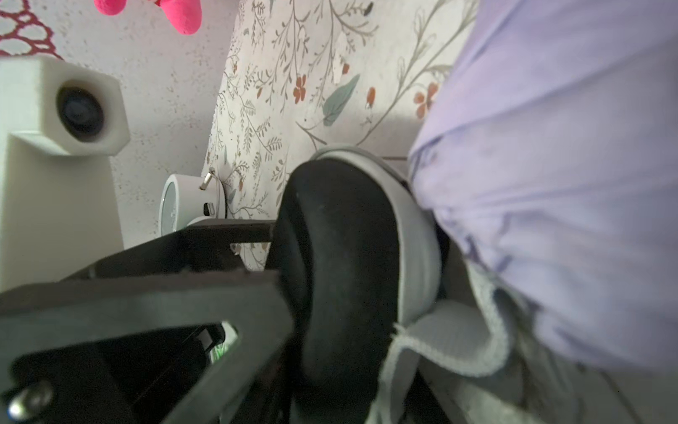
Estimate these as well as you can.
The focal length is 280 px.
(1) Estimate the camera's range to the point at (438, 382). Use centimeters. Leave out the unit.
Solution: 9.3
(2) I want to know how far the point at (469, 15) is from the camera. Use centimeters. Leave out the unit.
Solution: 9.6
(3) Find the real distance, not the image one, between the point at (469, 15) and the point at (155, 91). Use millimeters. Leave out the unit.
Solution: 475
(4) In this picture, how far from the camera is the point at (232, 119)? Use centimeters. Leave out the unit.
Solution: 31.5
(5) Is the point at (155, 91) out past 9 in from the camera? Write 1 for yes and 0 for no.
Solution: 1
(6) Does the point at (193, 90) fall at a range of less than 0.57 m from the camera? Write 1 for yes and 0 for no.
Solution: 1
